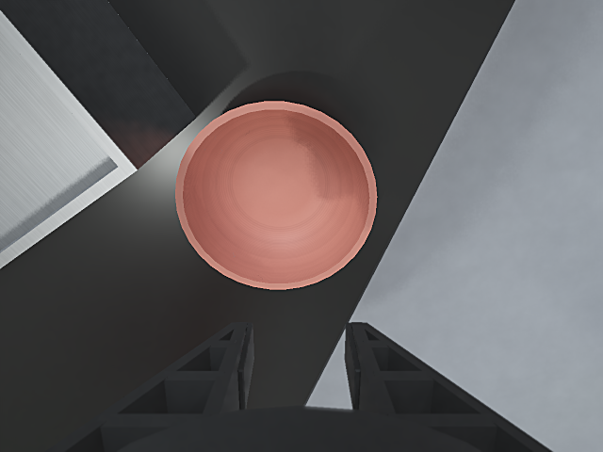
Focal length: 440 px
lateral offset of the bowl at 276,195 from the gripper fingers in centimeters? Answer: left by 1.0 centimetres
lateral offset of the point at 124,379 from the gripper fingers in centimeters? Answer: left by 10.0 centimetres
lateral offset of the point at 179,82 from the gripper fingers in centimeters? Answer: left by 5.0 centimetres
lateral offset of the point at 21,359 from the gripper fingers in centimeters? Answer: left by 15.5 centimetres
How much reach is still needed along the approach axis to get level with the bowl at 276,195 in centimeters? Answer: 8.1 centimetres
